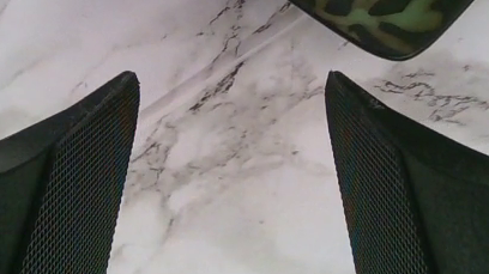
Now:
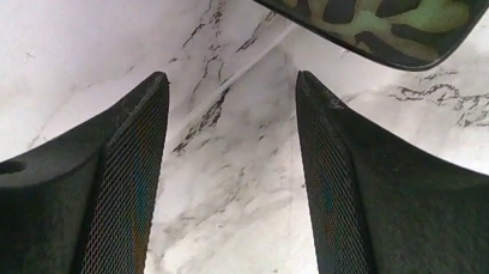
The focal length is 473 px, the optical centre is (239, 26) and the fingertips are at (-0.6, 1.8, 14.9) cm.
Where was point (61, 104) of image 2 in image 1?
[103, 59]
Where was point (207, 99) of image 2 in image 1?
[223, 70]
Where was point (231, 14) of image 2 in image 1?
[252, 3]
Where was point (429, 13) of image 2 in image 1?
[411, 17]
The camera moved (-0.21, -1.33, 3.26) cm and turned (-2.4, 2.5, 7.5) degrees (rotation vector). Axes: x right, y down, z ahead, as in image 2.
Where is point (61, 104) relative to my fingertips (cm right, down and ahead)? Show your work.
Match in image 1: (103, 59)
Lens distortion: small
With the camera's turn undone = (103, 59) rotated by (2.4, -2.5, -7.5) degrees = (85, 58)
Shift in y = 58 - 104 = -46 px
Pixels from centre = 58 - 26 = 32 px
Depth = (focal length · move down - pixels from centre · move ahead) / shift = (473 · (-1.33) - 32 · 3.26) / (-46) = (-629.09 - 104.32) / (-46) = -733.41 / (-46) = 15.9 cm
Right of the camera = (x - centre x) · depth / focal length = (61 - 239) · 15.9 / 473 = -6.0 cm
Down from the camera = (y - centre y) · depth / focal length = (104 - 26) · 15.9 / 473 = 2.6 cm
From the fingertips = (right, down, depth) - fingertips = (-6.0, 2.6, 15.9) - (-0.6, 1.8, 14.9) = (-5.4, 0.8, 1.0) cm
Between the fingers? no
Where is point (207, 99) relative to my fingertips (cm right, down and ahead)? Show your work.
Match in image 1: (223, 70)
Lens distortion: small
With the camera's turn undone = (223, 70) rotated by (2.4, -2.5, -7.5) degrees = (207, 53)
Shift in y = 53 - 99 = -46 px
Pixels from centre = 53 - 26 = 27 px
Depth = (focal length · move down - pixels from centre · move ahead) / shift = (473 · (-1.33) - 27 · 3.26) / (-46) = (-629.09 - 88.02) / (-46) = -717.11 / (-46) = 15.6 cm
Right of the camera = (x - centre x) · depth / focal length = (207 - 239) · 15.6 / 473 = -1.1 cm
Down from the camera = (y - centre y) · depth / focal length = (99 - 26) · 15.6 / 473 = 2.4 cm
From the fingertips = (right, down, depth) - fingertips = (-1.1, 2.4, 15.6) - (-0.6, 1.8, 14.9) = (-0.5, 0.6, 0.7) cm
Between the fingers? yes
